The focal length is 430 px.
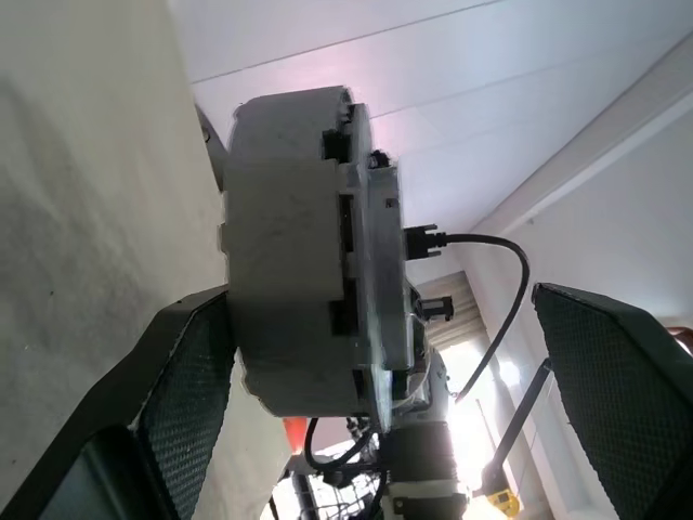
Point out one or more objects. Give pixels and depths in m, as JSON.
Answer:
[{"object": "lid", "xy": [374, 294], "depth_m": 0.091}]

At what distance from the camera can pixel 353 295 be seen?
0.087 m

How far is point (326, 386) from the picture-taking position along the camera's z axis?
95mm

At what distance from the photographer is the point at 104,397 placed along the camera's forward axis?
6.0 centimetres

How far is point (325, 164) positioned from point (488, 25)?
1028mm

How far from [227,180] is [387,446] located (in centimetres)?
26.2

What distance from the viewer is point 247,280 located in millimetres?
88

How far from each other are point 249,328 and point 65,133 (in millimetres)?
231

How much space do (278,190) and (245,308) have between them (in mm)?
26

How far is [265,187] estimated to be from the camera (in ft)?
0.291

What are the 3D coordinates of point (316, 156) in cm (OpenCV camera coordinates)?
(-0.6, -2.2, 8.9)

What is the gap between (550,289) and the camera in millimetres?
96

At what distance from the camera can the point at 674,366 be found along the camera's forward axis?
0.063m

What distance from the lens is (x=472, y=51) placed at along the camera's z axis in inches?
38.94

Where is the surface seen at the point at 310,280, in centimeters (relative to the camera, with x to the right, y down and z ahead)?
(-0.7, 0.4, 8.6)

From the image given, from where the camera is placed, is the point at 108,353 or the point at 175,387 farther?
the point at 108,353

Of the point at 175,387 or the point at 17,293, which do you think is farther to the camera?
the point at 17,293

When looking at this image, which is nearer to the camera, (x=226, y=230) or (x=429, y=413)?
(x=226, y=230)
